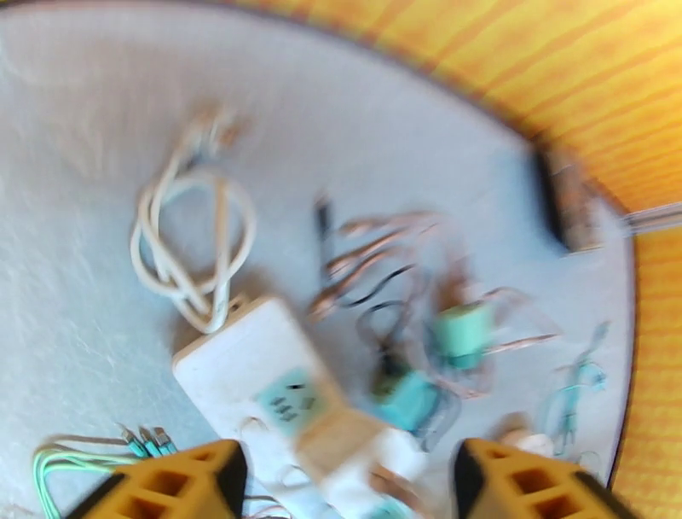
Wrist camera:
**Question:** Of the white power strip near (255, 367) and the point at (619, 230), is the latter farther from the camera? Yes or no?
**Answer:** yes

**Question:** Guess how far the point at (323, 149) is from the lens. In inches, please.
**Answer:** Maybe 10.5 in.

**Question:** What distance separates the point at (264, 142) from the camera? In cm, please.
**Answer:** 24.6 cm from the camera.

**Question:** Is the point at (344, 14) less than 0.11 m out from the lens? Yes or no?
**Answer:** no

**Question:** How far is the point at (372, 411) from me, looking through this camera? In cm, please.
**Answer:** The depth is 26.2 cm.

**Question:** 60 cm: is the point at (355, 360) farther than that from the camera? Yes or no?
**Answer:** no

